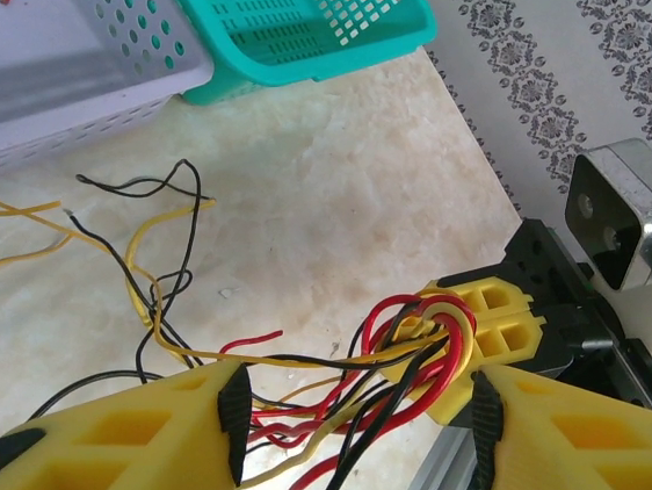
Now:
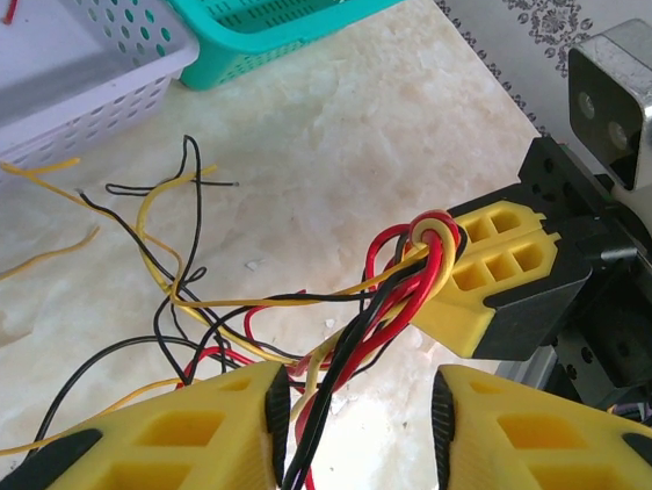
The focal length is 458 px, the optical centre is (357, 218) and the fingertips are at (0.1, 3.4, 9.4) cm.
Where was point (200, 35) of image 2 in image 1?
[217, 58]
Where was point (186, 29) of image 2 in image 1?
[203, 49]
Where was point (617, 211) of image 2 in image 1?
[596, 302]
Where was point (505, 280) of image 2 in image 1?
[492, 357]
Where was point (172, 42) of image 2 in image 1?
[184, 57]
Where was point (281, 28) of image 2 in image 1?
[297, 64]
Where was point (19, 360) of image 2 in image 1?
out of view
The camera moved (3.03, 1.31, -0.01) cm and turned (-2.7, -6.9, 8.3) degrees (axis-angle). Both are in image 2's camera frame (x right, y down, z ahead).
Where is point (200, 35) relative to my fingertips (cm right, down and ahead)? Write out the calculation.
Same point in image 1: (217, 58)
Lens distortion: small
With the camera's turn undone = (217, 58) rotated by (2.7, 6.9, -8.3) degrees = (251, 57)
Shift in x = 251 - 200 = 51 px
Pixels from centre = 251 - 357 = -106 px
Depth = (focal length * move right - pixels from centre * move ahead) / shift = (458 * 3.03 - (-106) * (-0.01)) / 51 = (1387.74 - 1.06) / 51 = 1386.68 / 51 = 27.2 cm
Right of the camera ~ -9.5 cm
Down from the camera ~ -11.0 cm
From the fingertips = (right, down, depth) - fingertips = (-9.5, -11.0, 27.2) - (0.1, 3.4, 9.4) = (-9.6, -14.4, 17.8) cm
Is that point where the fingertips would close? no
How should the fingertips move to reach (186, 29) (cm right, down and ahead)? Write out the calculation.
Same point in image 1: (203, 49)
Lens distortion: small
With the camera's turn undone = (203, 49) rotated by (2.7, 6.9, -8.3) degrees = (236, 50)
Shift in x = 236 - 186 = 50 px
Pixels from centre = 236 - 357 = -121 px
Depth = (focal length * move right - pixels from centre * move ahead) / shift = (458 * 3.03 - (-121) * (-0.01)) / 50 = (1387.74 - 1.21) / 50 = 1386.53 / 50 = 27.7 cm
Right of the camera ~ -10.5 cm
Down from the camera ~ -11.6 cm
From the fingertips = (right, down, depth) - fingertips = (-10.5, -11.6, 27.7) - (0.1, 3.4, 9.4) = (-10.6, -15.0, 18.3) cm
Is that point where the fingertips would close? no
